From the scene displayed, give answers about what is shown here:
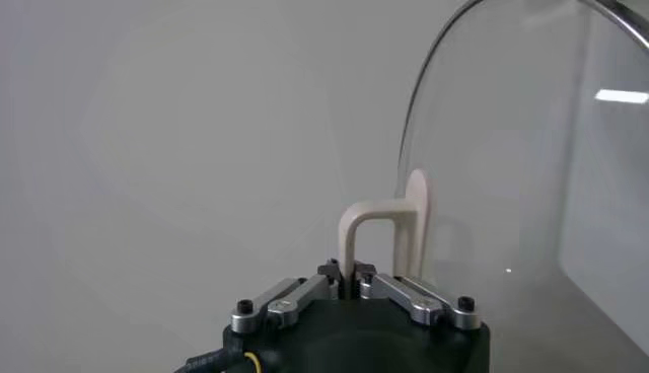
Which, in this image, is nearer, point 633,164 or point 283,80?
point 633,164

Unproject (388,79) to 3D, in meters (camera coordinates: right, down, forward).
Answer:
(0.106, -0.186, 0.553)

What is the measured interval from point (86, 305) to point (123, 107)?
1.641ft

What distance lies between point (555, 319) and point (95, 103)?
974 millimetres

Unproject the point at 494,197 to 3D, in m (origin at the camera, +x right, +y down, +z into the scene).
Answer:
(0.304, 0.009, 0.596)

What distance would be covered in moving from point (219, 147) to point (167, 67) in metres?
0.165

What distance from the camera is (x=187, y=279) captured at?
73.0 centimetres

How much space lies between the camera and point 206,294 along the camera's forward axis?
0.734 meters

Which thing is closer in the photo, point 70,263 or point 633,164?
point 633,164

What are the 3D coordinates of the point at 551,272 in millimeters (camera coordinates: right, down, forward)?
(421, 149, 617)

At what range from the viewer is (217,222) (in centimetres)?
67.7

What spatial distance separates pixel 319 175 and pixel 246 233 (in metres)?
0.195

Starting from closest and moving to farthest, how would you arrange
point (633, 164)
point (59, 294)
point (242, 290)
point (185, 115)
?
point (633, 164) < point (185, 115) < point (242, 290) < point (59, 294)

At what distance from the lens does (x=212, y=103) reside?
0.602 meters

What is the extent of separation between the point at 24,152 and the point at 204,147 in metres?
0.405

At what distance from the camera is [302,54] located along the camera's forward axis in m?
0.557

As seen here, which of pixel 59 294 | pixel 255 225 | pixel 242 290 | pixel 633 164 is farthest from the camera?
pixel 59 294

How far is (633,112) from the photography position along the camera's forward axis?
1.339 feet

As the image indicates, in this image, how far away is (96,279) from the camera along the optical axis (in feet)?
2.515

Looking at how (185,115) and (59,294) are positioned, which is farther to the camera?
(59,294)

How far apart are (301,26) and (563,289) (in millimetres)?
667

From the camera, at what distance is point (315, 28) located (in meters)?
0.542

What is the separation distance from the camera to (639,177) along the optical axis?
404mm
